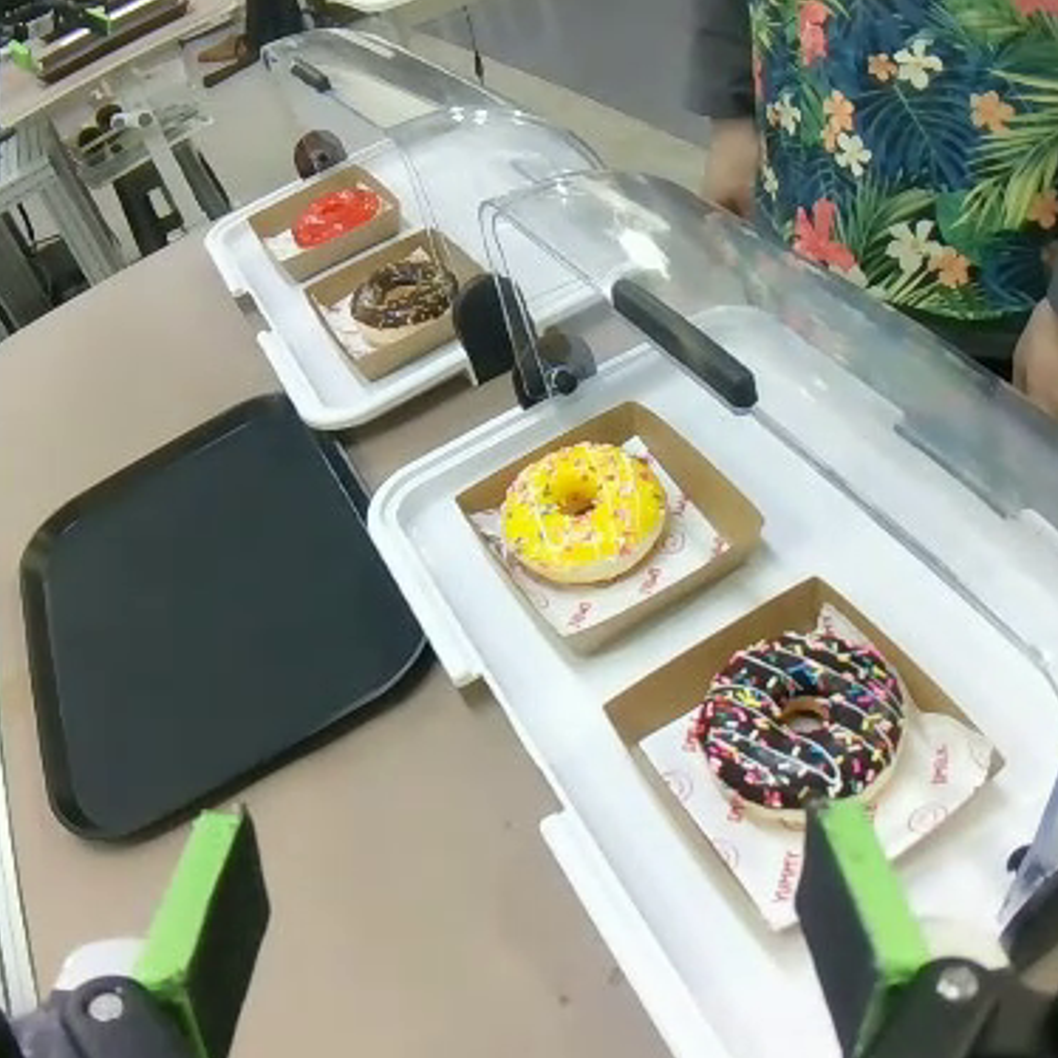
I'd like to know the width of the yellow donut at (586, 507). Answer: About 9 cm.
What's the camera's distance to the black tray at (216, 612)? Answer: About 65 cm.
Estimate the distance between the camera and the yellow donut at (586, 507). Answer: About 58 cm.
